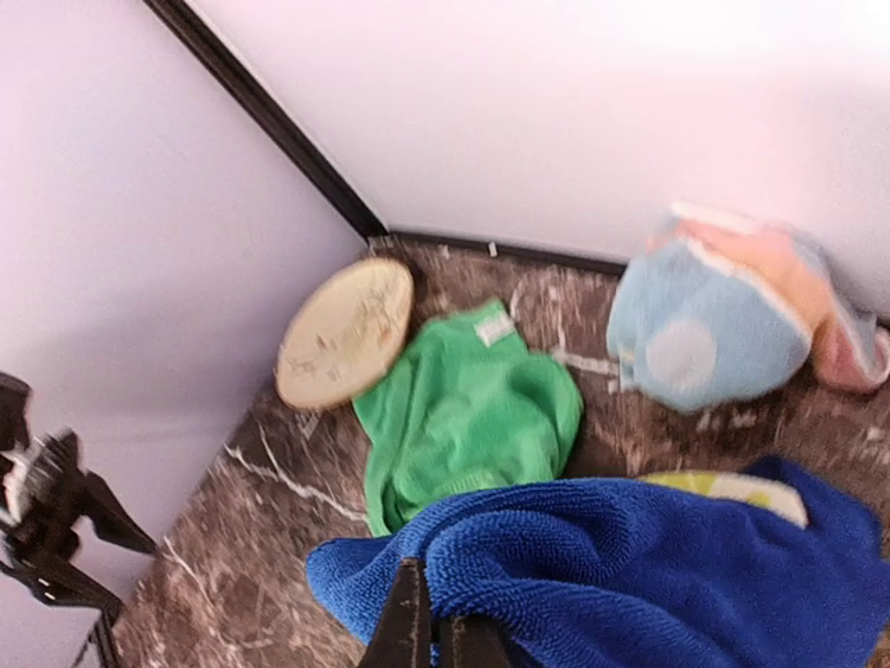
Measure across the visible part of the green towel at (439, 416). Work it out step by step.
Actual size: about 17.0 cm
Opposite edges: (371, 440), (568, 374)
Size in the image = sqrt((568 - 371)^2 + (440 - 374)^2) = 208 px
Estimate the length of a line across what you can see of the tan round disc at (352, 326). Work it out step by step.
Actual size: about 19.9 cm
Opposite edges: (299, 407), (396, 261)
Size in the image = sqrt((396 - 299)^2 + (407 - 261)^2) = 175 px
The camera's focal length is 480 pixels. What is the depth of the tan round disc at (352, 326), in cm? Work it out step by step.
Depth = focal length * actual size / size in the image = 480 * 19.9 / 175 = 54.6 cm
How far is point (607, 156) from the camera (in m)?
0.328
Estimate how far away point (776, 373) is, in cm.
22.3
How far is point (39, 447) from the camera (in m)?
0.244
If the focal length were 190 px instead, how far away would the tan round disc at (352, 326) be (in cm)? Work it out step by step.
Depth = focal length * actual size / size in the image = 190 * 19.9 / 175 = 21.6 cm
